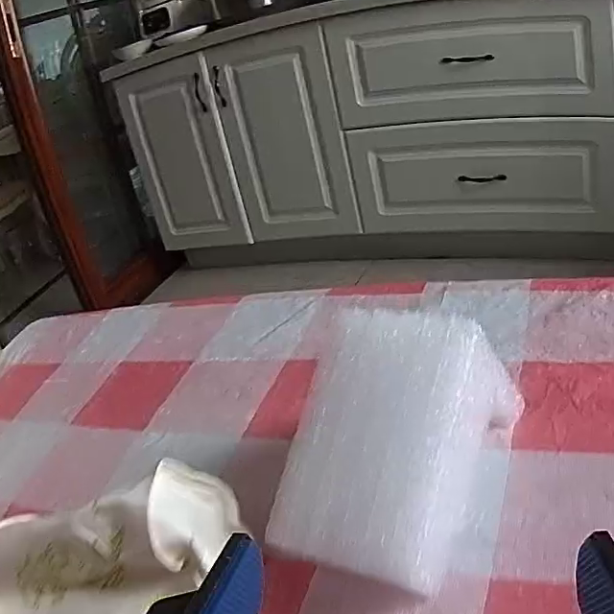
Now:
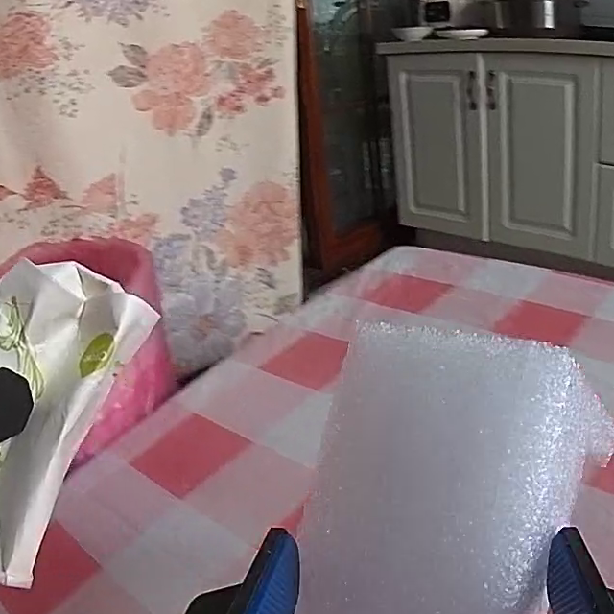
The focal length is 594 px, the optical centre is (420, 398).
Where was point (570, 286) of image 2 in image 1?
[184, 320]
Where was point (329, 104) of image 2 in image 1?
[68, 148]
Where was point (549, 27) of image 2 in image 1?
[267, 4]
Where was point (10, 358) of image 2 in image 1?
moved
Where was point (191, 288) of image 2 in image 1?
out of view
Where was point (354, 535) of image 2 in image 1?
moved
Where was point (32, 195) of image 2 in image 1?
out of view
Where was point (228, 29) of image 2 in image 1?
out of view
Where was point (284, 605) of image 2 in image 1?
on the gripper
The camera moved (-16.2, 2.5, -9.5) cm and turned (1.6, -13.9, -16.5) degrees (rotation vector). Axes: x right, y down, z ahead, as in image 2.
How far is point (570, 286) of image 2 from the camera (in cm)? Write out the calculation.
Same point in image 1: (184, 320)
Lens distortion: too large to triangulate
Estimated depth ≈ 46.2 cm
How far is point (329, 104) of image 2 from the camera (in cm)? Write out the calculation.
Same point in image 1: (68, 148)
Lens distortion: too large to triangulate
Estimated depth ≈ 197.4 cm
